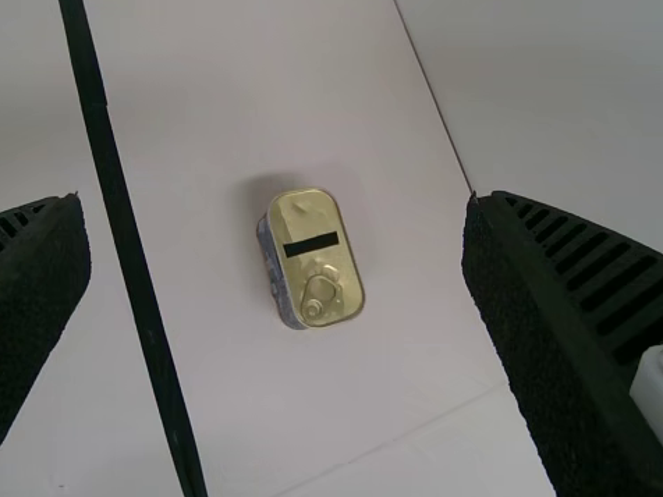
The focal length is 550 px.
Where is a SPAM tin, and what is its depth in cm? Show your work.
Position in the image: (312, 258)
Endpoints: (286, 191), (329, 325)
Size in pixels = √((329 - 286)² + (325 - 191)²) = 141 px
Real size ≈ 10.0 cm
Depth = focal length × real size / size in pixels = 550 × 10.0 / 141 = 39.0 cm
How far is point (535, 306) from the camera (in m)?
0.080
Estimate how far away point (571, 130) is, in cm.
41.9
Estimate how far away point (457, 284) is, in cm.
48.4
